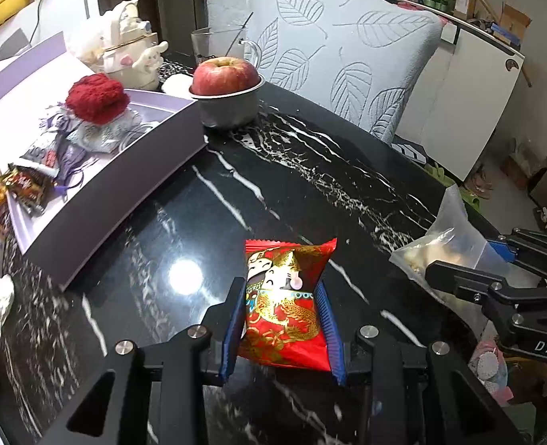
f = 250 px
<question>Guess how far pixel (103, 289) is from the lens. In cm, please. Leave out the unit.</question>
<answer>15.9</answer>
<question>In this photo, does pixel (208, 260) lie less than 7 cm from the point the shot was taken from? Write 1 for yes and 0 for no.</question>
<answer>0</answer>
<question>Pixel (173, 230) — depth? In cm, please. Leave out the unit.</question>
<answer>19.4</answer>
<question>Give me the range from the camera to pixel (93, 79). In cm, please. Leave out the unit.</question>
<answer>20.4</answer>
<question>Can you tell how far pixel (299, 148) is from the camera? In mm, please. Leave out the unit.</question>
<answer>260</answer>
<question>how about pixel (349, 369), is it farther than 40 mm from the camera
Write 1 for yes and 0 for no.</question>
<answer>1</answer>
